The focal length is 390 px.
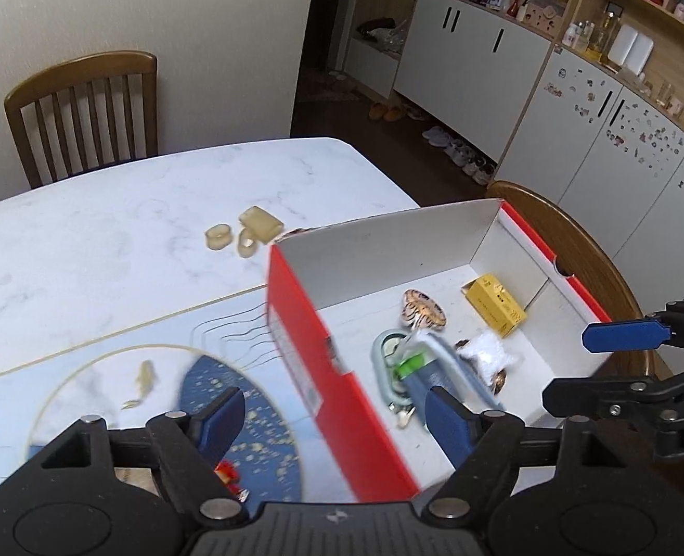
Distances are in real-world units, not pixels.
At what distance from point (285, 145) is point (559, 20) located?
75.81 inches

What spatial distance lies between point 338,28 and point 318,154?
277.0 centimetres

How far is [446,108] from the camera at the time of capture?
2.214 m

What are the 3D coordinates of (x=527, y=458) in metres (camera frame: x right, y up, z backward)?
(0.049, -0.046, -0.085)

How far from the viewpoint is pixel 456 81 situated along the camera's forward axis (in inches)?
81.33

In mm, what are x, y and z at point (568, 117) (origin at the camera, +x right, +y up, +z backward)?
(1113, 804, -1569)

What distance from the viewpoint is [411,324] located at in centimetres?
38.5

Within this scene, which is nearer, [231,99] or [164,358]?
[164,358]

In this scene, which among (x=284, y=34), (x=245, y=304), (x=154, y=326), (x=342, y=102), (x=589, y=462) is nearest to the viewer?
(x=589, y=462)

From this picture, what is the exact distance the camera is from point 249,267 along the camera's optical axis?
1.384 feet

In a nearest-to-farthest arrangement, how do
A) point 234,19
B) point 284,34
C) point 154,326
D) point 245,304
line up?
point 154,326 < point 245,304 < point 234,19 < point 284,34

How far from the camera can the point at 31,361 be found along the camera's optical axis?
0.939ft

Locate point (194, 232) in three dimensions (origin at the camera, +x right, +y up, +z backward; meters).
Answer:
(-0.176, 0.055, -0.440)

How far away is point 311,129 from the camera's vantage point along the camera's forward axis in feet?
7.469

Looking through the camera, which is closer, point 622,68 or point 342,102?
point 622,68

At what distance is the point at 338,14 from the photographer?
2.615m

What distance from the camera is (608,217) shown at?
1548 mm

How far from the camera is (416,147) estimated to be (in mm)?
2379

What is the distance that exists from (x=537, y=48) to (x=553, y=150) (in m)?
0.551

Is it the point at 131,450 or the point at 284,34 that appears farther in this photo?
the point at 284,34

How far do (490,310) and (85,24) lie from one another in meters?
1.186

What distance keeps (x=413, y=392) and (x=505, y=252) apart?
0.708ft

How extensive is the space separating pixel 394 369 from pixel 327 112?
8.141ft
